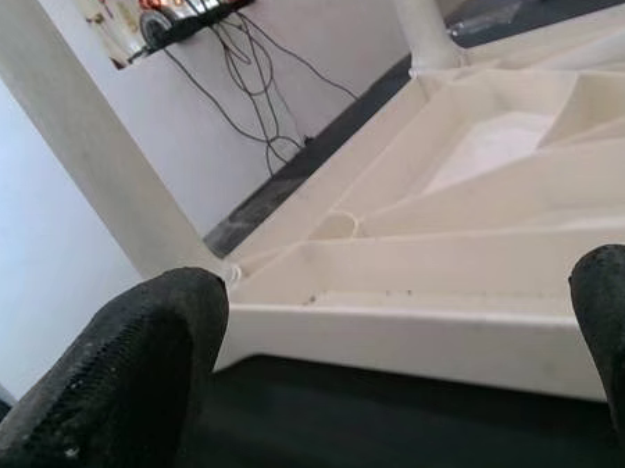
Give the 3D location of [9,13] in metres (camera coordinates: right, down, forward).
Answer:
(-0.125, -0.091, 0.238)

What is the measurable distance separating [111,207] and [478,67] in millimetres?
253

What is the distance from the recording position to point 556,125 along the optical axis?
251 mm

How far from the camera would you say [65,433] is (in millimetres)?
64

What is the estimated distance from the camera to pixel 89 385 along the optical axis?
67mm

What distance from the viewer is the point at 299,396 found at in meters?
0.228

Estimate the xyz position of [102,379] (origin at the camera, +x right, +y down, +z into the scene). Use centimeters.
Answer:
(-2.4, 1.7, 6.7)

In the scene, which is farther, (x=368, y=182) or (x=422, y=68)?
(x=422, y=68)

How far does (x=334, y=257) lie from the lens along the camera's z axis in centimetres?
26.2

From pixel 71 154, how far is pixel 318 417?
0.507ft

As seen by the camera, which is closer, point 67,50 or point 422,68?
point 67,50

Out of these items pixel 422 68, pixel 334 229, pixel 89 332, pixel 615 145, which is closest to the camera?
pixel 89 332

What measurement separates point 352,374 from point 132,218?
0.124 metres

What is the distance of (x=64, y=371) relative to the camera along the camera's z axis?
2.79 inches

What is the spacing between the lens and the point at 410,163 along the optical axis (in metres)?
0.336

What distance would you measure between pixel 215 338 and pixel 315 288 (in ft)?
0.578

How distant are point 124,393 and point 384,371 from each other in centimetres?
15.5

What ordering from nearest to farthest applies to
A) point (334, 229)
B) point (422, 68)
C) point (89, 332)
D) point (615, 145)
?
point (89, 332), point (615, 145), point (334, 229), point (422, 68)

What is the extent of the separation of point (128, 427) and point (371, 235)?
0.213 m

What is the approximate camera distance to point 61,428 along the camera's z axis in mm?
64

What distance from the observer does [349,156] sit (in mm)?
348

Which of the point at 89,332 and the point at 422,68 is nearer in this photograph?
the point at 89,332

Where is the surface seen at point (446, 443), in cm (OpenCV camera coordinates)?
(4.2, 6.6, 17.6)
